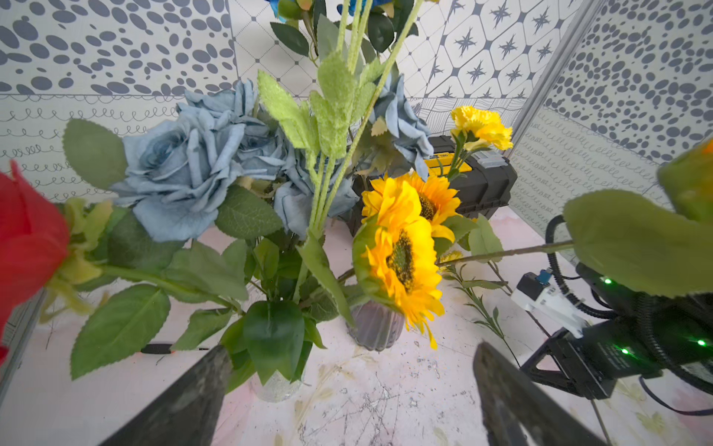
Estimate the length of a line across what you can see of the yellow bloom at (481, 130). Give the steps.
Actual span ~ 3.9 cm
Edge pixels: (481, 110), (481, 146)
Apparent span = 146 - 110 = 36 px
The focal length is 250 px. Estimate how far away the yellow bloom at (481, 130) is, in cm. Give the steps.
Distance from the camera = focal length * actual span / apparent span = 250 * 3.9 / 36 = 27.1 cm
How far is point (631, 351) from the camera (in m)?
0.283
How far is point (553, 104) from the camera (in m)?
0.715
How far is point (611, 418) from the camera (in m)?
0.420
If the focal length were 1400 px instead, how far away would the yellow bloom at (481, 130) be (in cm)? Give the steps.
Distance from the camera = focal length * actual span / apparent span = 1400 * 3.9 / 36 = 151.7 cm
